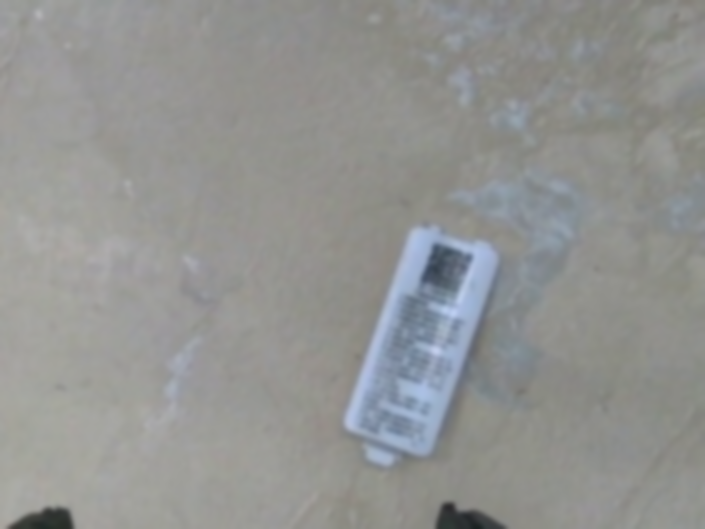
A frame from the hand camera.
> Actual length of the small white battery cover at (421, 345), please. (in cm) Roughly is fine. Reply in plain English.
The physical length of the small white battery cover at (421, 345) comes to roughly 6 centimetres.
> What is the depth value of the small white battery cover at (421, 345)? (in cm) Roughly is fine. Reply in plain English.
The camera sees the small white battery cover at (421, 345) at a depth of 21 centimetres.
